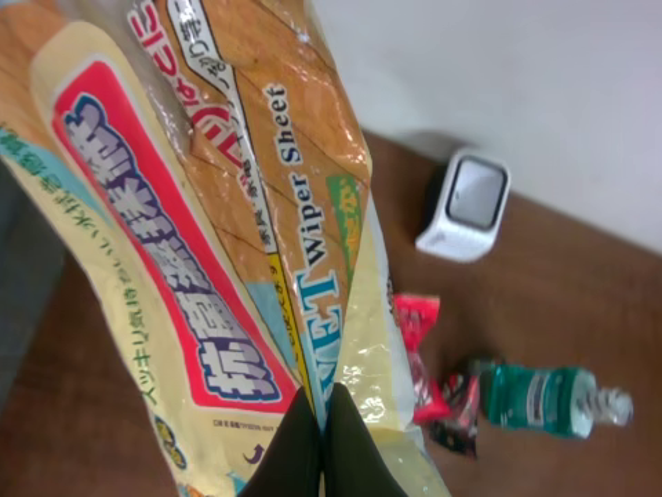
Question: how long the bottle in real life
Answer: Around 0.173 m, longest side.

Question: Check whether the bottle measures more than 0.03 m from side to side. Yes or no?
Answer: yes

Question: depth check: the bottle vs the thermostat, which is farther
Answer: Probably the thermostat.

